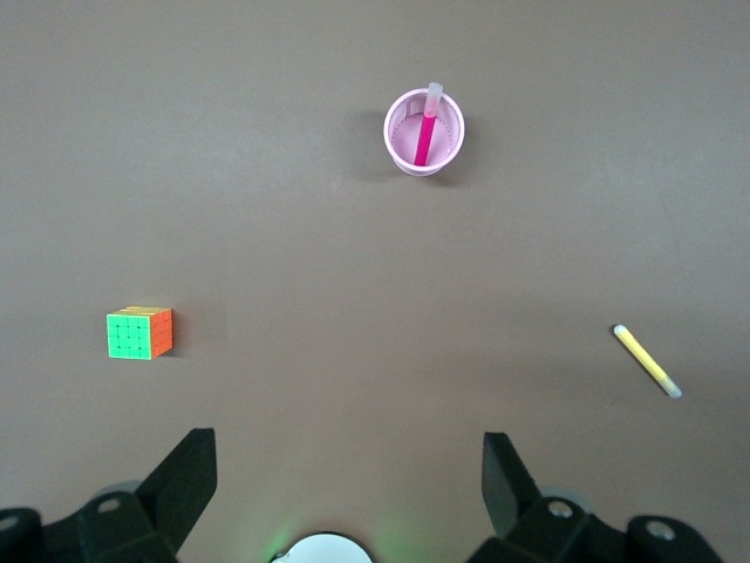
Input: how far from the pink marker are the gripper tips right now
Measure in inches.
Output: The pink marker is 16.9 inches away.
